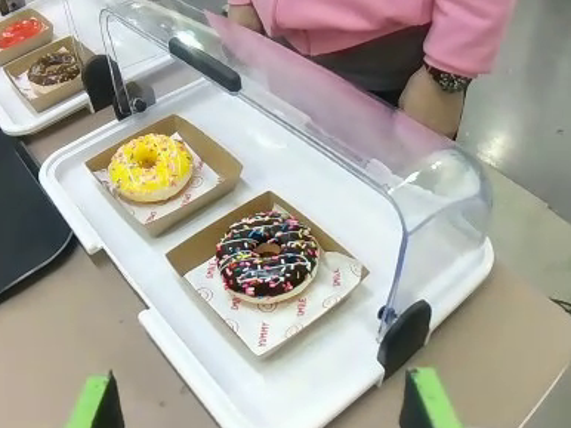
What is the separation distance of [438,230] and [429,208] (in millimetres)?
27

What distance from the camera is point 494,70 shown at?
7.374ft

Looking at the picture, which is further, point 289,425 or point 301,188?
point 301,188

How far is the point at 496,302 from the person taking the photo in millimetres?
477

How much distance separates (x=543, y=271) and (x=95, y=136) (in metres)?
1.33

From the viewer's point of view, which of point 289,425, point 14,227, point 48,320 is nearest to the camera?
point 289,425

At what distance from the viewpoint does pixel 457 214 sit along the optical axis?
0.36 m

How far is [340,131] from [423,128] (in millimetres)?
71

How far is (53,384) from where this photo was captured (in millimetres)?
434

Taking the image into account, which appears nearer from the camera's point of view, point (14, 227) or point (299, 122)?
point (299, 122)

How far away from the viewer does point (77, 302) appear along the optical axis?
494 millimetres

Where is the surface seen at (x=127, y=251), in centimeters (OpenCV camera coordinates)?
(-16.2, 3.8, 53.3)

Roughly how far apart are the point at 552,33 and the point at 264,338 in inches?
108.01

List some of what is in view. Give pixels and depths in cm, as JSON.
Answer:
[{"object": "white tray", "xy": [255, 393], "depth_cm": 42.4}]

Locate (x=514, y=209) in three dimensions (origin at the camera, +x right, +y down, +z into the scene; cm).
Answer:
(74.9, -1.5, 164.0)

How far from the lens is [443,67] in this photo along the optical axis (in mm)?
657

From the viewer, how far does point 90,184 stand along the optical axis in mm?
603

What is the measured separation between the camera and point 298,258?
473 millimetres
